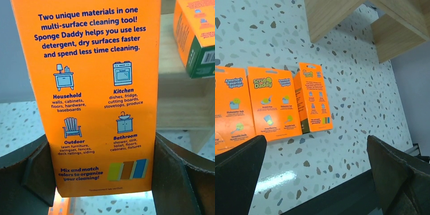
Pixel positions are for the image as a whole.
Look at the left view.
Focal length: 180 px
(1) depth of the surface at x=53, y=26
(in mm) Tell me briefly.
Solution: Maybe 76 millimeters.
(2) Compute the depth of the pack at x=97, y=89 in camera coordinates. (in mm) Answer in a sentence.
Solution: It's about 86 millimeters away.
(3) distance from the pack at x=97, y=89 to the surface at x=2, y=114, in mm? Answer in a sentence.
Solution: My estimate is 966 millimeters.
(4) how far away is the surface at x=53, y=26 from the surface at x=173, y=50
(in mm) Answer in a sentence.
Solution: The distance is about 312 millimeters.
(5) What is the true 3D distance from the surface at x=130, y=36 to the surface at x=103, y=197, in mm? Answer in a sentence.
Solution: They're about 631 millimeters apart.
